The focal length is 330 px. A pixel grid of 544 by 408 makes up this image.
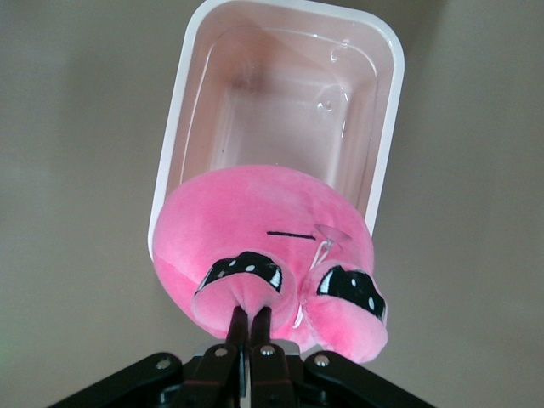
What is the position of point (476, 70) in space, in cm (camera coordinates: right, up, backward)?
(29.7, 19.9, -47.9)

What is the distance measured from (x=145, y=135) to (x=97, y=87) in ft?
0.341

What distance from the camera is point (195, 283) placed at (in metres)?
0.193

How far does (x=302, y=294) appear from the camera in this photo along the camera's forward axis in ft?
0.587

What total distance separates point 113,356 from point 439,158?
58.0 centimetres

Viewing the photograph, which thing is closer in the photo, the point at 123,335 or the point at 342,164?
the point at 342,164

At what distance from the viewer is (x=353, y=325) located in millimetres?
169

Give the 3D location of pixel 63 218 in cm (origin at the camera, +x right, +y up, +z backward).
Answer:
(-32.2, -1.9, -49.8)

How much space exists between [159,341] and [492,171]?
1.845 feet

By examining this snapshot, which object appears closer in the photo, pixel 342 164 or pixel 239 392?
pixel 239 392

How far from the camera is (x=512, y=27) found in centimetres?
47.7

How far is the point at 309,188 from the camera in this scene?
9.10 inches

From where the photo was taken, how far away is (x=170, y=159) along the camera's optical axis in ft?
1.124

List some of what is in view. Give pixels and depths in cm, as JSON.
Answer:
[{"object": "toy", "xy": [273, 246], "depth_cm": 19.7}]

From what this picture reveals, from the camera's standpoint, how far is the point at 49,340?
507 mm

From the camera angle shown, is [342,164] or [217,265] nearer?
[217,265]

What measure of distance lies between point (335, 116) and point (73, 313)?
497 mm

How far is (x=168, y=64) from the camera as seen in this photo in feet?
1.602
